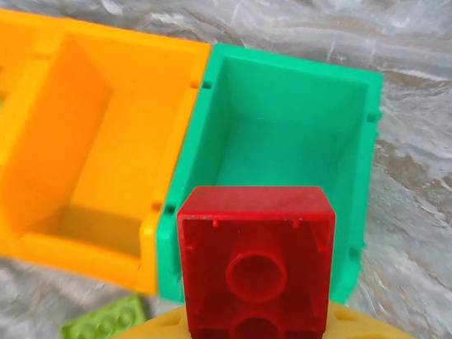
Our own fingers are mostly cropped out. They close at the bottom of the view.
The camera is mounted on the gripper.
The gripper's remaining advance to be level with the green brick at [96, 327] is 0.111 meters.
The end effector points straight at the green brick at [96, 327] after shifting 0.119 meters left and 0.121 meters down.
